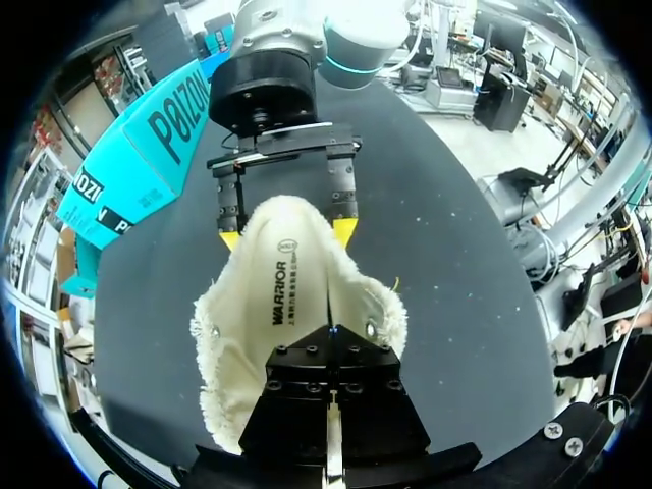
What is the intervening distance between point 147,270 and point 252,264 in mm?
204

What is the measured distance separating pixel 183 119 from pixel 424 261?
1.478 ft

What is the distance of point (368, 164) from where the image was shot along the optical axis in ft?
0.800

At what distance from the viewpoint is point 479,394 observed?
0.126 meters

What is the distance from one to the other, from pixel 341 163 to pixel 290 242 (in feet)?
0.251

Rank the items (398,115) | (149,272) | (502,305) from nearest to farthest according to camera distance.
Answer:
1. (502,305)
2. (149,272)
3. (398,115)

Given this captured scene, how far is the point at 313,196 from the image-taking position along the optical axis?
231 millimetres

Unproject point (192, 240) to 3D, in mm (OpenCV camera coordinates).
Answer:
(-172, -13, 227)

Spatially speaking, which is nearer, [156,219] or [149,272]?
[149,272]

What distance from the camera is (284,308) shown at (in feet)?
0.495

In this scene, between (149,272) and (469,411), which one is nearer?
(469,411)

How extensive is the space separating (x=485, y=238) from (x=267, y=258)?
0.217 m

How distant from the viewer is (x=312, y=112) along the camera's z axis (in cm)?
13.0

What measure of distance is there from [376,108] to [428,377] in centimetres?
38.4

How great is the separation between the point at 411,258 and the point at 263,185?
18.8 cm

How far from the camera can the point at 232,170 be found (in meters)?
0.163

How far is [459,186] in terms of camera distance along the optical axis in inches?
8.61

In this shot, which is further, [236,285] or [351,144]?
[351,144]

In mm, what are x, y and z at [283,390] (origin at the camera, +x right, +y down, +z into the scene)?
(-17, 50, 65)

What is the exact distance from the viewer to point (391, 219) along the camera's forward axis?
20.8 centimetres

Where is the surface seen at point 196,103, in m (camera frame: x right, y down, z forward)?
(-0.297, -0.324, 0.319)

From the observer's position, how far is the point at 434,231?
19.8cm

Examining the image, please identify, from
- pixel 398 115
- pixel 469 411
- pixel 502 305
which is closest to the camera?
pixel 469 411
